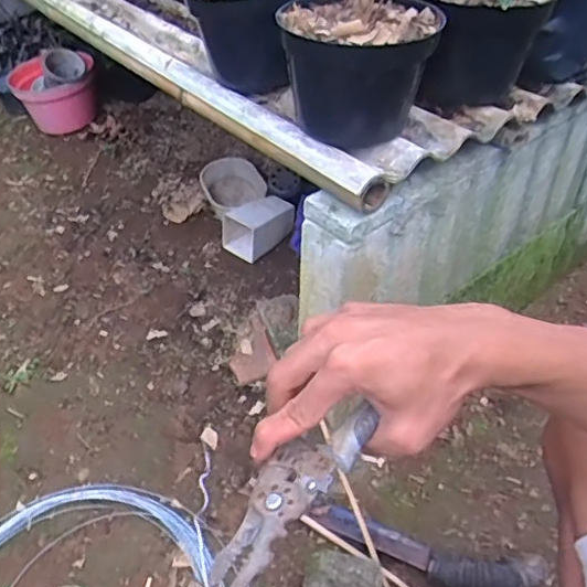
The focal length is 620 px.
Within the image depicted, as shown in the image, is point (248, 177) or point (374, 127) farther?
point (248, 177)

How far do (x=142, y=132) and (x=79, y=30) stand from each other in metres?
0.53

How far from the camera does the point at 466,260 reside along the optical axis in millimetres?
879

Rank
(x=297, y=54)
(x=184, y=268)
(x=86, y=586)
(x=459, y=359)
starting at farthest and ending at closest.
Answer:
1. (x=184, y=268)
2. (x=86, y=586)
3. (x=297, y=54)
4. (x=459, y=359)

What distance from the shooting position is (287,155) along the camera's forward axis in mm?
707

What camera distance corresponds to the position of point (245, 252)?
4.027ft

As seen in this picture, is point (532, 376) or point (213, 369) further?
point (213, 369)

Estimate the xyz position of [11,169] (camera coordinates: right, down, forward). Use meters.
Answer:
(-0.713, -0.313, 1.495)

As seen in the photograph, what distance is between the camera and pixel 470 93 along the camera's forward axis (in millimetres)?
795

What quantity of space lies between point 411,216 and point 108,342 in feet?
2.01

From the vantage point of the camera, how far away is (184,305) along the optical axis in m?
1.15

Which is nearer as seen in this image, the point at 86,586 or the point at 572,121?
the point at 86,586

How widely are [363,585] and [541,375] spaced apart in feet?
1.57

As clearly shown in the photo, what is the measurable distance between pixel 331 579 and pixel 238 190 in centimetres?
86.5

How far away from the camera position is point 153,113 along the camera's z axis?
1.70 meters

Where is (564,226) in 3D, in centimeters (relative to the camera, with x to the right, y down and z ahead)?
(44.8, -11.3, 105.6)

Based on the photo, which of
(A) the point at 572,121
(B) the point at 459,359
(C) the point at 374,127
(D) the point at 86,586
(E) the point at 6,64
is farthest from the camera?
(E) the point at 6,64

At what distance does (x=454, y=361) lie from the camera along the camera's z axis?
1.270ft

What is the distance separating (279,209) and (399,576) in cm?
70.2

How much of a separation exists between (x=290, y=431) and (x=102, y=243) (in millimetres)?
1001

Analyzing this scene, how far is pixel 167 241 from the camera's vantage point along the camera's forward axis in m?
1.28

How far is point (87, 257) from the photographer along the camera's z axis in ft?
4.13

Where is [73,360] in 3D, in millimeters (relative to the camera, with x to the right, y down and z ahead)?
(-380, 115, 1048)
